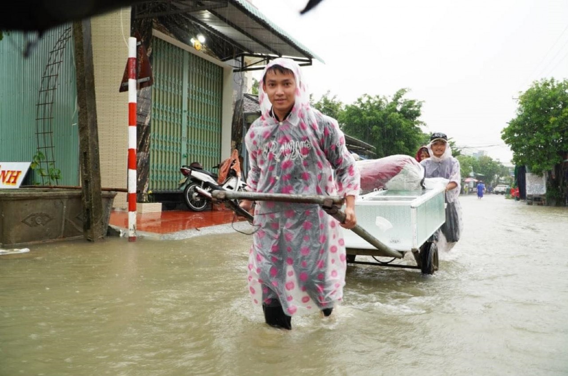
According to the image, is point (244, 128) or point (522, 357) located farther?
point (244, 128)

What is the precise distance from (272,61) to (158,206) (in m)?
6.91

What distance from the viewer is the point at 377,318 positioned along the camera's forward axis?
10.2 feet

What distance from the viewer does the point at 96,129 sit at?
18.7 ft

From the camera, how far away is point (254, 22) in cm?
873

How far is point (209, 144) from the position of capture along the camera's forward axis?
37.0ft

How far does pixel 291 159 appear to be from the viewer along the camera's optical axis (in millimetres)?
2521

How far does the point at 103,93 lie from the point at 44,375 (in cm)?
721

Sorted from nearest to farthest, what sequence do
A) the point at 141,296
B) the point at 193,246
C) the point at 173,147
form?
the point at 141,296, the point at 193,246, the point at 173,147

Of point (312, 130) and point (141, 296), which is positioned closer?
point (312, 130)

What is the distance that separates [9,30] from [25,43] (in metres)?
0.06

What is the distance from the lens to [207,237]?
6.68m

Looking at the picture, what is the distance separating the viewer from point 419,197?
13.1 feet

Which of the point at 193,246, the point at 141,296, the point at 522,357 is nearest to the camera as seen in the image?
the point at 522,357

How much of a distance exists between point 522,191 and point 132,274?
32.1m

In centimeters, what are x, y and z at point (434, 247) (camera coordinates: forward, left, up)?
(448, -153, -60)

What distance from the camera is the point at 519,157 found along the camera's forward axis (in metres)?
23.3

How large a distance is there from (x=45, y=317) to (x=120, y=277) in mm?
1135

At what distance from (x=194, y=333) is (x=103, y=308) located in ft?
2.75

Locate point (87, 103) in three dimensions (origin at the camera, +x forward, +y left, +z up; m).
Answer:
(5.57, 2.49, 1.07)

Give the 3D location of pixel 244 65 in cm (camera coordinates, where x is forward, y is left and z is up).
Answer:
(1174, 105, 325)

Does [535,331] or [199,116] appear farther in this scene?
[199,116]

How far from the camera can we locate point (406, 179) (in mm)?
4680
